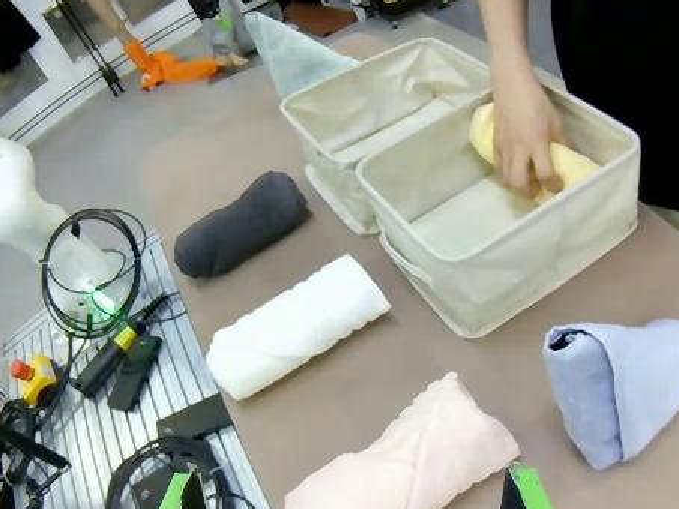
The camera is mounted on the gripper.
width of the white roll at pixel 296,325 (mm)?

~83 mm

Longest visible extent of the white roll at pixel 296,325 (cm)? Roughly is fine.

~22 cm

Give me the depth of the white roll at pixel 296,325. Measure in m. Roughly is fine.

~0.62 m

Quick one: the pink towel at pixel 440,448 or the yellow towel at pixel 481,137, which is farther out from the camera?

the yellow towel

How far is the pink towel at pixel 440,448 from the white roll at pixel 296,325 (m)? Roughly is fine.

~0.23 m

